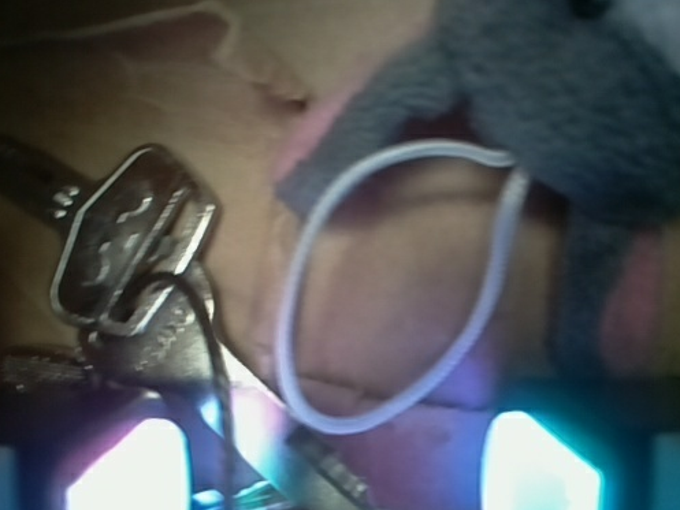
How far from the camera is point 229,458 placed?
65mm

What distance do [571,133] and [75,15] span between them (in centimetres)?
7.5

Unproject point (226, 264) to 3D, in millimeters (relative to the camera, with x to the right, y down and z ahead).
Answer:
(-17, 1, 66)

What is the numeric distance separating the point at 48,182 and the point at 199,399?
1.69 inches

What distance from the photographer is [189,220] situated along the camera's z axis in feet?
0.217

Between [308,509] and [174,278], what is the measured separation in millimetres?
39

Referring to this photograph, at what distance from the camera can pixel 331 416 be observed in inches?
2.54

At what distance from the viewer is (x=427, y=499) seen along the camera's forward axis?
2.48 inches

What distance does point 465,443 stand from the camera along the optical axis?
62 mm

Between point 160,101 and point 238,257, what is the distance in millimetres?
27

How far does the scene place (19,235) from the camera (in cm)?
7.0

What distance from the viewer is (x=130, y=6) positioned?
67 millimetres

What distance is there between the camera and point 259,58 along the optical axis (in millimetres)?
65

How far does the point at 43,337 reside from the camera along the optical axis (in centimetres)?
6.9

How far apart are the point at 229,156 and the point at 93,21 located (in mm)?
33

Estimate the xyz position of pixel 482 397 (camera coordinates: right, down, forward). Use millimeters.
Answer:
(20, 20, 62)

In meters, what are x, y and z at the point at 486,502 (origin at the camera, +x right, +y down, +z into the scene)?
(0.021, 0.034, 0.062)

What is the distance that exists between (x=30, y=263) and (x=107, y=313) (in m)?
0.017
